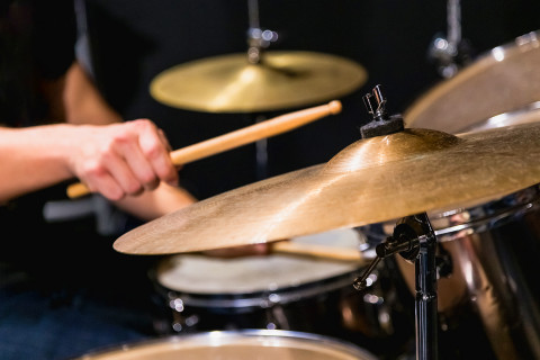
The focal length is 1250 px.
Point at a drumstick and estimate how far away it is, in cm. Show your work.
Pixel: (239, 138)
Edge pixels: (68, 192), (340, 105)
Size in pixels = sqrt((340 - 68)**2 + (192 - 105)**2) = 286 px
Physical size ~ 38.2 cm
Distance from the camera = focal length * physical size / size in pixels = 1250 * 38.2 / 286 = 167.0 cm
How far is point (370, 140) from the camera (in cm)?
146.7
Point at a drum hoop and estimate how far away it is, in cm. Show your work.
Pixel: (266, 296)
Edge pixels: (171, 298), (351, 285)
Size in pixels = sqrt((351 - 171)**2 + (298 - 285)**2) = 180 px
Physical size ~ 28.9 cm
Distance from the camera = focal length * physical size / size in pixels = 1250 * 28.9 / 180 = 200.7 cm
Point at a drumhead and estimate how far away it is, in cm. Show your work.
Pixel: (255, 268)
Edge pixels: (159, 281), (357, 250)
Size in pixels = sqrt((357 - 159)**2 + (281 - 250)**2) = 200 px
Physical size ~ 34.3 cm
Distance from the camera = focal length * physical size / size in pixels = 1250 * 34.3 / 200 = 214.4 cm
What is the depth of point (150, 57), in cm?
299.9
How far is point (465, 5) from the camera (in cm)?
284.7
